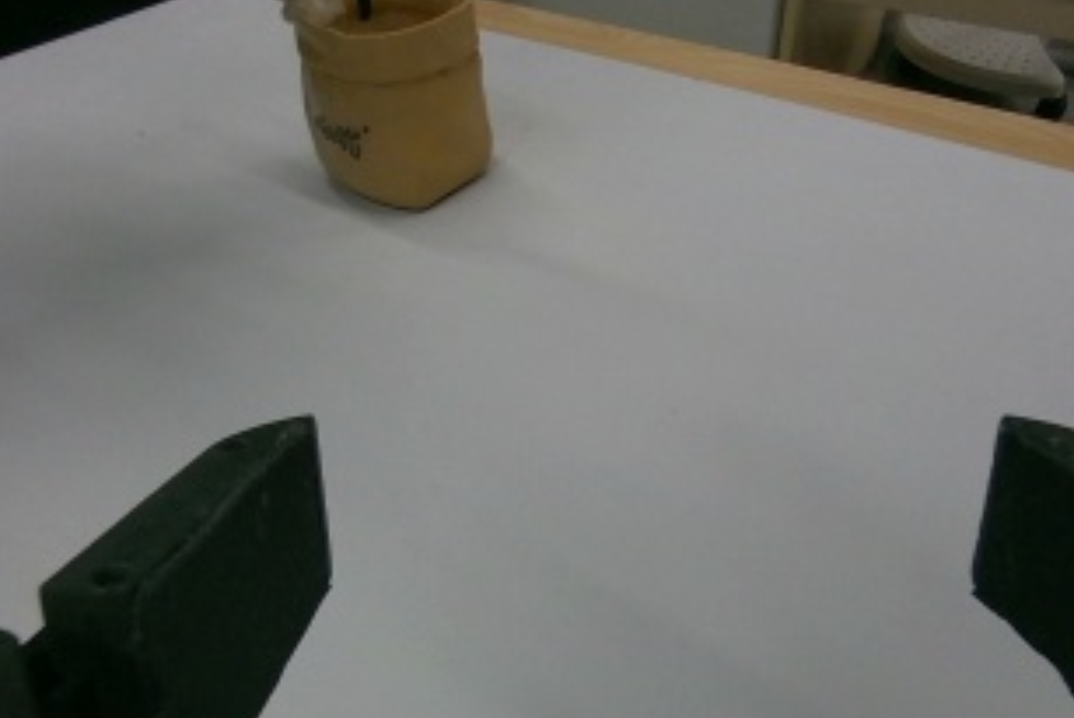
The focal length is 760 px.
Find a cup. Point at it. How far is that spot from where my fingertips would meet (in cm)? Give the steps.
Where the fingertips would meet: at (642, 447), depth ~ 11.2 cm
Cup: at (386, 103), depth ~ 30.4 cm
Ahead = object depth - fingertip depth = 30.4 - 11.2 = 19.2 cm
Right of the fingertips ~ -8.7 cm
Down from the fingertips ~ -12.6 cm
Distance = sqrt(ahead**2 + right**2 + down**2) = sqrt(19.2**2 + (-8.7)**2 + (-12.6)**2) = 24.6 cm
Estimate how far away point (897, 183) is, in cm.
34.1
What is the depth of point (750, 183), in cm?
34.7
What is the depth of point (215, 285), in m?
0.307
